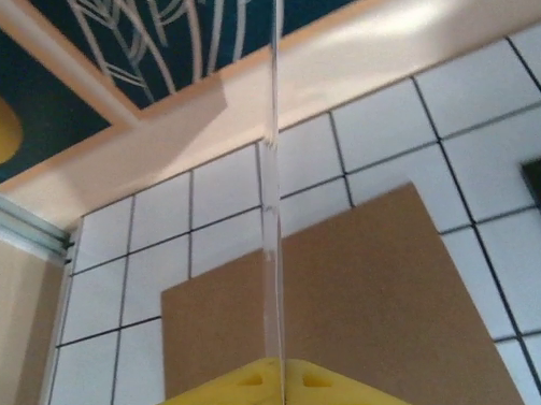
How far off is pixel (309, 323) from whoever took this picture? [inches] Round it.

15 inches

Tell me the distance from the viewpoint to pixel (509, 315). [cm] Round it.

32 centimetres

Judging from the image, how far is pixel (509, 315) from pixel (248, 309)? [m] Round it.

0.23 metres

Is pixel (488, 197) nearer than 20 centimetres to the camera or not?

No

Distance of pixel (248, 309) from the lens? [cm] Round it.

42 centimetres

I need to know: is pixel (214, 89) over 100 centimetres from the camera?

No

